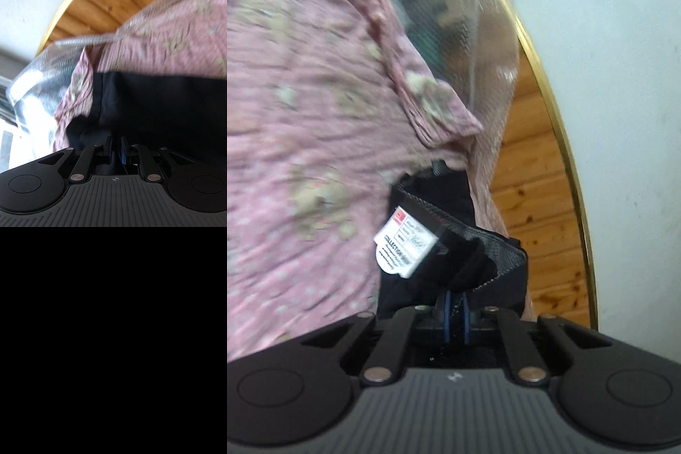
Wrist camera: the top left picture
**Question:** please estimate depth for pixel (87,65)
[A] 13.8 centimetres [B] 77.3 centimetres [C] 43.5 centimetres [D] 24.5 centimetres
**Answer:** C

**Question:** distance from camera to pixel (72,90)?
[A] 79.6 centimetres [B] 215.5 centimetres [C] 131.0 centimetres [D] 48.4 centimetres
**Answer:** D

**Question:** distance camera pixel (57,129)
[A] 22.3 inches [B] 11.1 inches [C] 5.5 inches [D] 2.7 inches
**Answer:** A

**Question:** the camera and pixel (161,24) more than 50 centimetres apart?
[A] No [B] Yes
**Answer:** A

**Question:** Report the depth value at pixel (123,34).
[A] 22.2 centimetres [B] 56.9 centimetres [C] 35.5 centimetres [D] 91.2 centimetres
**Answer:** C

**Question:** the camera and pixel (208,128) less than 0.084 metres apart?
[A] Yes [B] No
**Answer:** B

